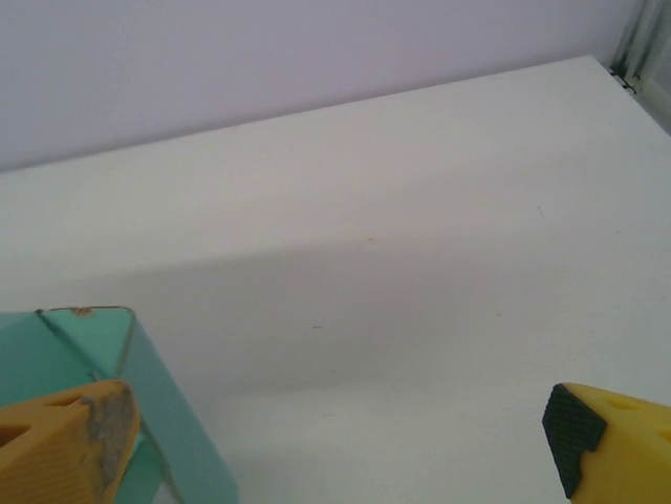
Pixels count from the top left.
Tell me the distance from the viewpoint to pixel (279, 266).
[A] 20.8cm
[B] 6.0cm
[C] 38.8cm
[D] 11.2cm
[C] 38.8cm
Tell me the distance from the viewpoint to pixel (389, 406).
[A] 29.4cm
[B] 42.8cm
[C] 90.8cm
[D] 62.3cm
[A] 29.4cm
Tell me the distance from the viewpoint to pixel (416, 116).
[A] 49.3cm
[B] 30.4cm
[A] 49.3cm
